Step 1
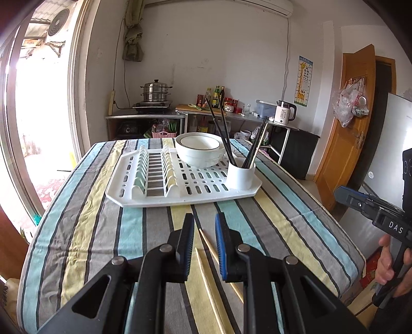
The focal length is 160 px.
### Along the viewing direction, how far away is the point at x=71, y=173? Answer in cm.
From where the picture was taken, the point at x=71, y=173 is about 38.2cm away.

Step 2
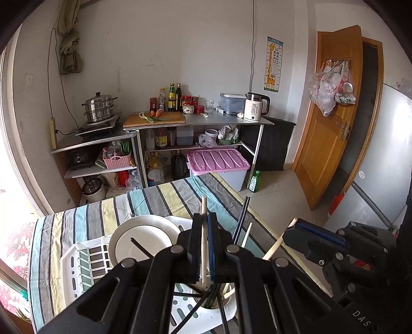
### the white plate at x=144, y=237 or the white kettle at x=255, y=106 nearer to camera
Comparing how far the white plate at x=144, y=237 and the white kettle at x=255, y=106 are from the camera, the nearer is the white plate.

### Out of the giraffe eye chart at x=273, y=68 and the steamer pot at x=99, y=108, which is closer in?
Of the giraffe eye chart at x=273, y=68 and the steamer pot at x=99, y=108, the one in front from the camera's view is the steamer pot.

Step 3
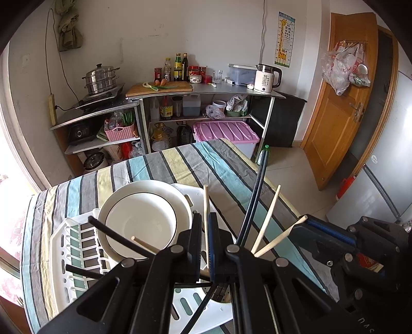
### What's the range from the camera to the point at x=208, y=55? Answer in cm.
The distance between the camera and the point at x=208, y=55 comes out to 110.5cm.

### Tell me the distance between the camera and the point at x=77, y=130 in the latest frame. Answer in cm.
Looking through the camera, the point at x=77, y=130 in the latest frame is about 91.0cm away.

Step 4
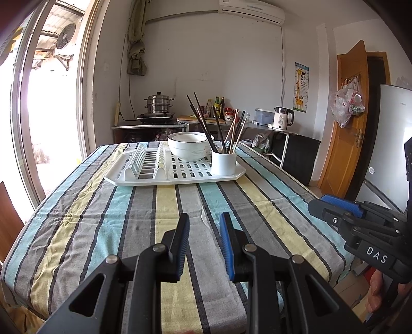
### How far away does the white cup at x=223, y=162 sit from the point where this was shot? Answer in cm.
The camera sees the white cup at x=223, y=162 at a depth of 41.1cm.

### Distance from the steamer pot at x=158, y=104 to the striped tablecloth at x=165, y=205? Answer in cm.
distance from the striped tablecloth at x=165, y=205 to the steamer pot at x=158, y=104 is roughly 137.5cm

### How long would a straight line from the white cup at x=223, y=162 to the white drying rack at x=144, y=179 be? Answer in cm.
The actual distance between the white cup at x=223, y=162 and the white drying rack at x=144, y=179 is close to 20.7cm.

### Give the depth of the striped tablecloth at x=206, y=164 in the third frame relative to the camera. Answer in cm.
The striped tablecloth at x=206, y=164 in the third frame is at a depth of 43.2cm.

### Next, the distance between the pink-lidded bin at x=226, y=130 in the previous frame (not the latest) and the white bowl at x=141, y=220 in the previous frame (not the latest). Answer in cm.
Taking depth into account, the pink-lidded bin at x=226, y=130 in the previous frame (not the latest) and the white bowl at x=141, y=220 in the previous frame (not the latest) are 123.9cm apart.

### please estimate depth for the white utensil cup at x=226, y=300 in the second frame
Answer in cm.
The photo places the white utensil cup at x=226, y=300 in the second frame at a depth of 20.3cm.

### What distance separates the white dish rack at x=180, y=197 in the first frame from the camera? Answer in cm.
The z-distance from the camera to the white dish rack at x=180, y=197 in the first frame is 34.7cm.

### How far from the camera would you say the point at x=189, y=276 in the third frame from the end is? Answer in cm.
The estimated depth of the point at x=189, y=276 in the third frame from the end from the camera is 6.7cm.

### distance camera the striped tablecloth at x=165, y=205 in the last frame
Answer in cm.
Measured from the camera, the striped tablecloth at x=165, y=205 in the last frame is 30.8cm away.

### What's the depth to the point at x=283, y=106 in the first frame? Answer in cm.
The distance from the camera to the point at x=283, y=106 in the first frame is 126.7cm.

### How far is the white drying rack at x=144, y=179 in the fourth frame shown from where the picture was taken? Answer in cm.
The white drying rack at x=144, y=179 in the fourth frame shown sits 38.0cm from the camera.

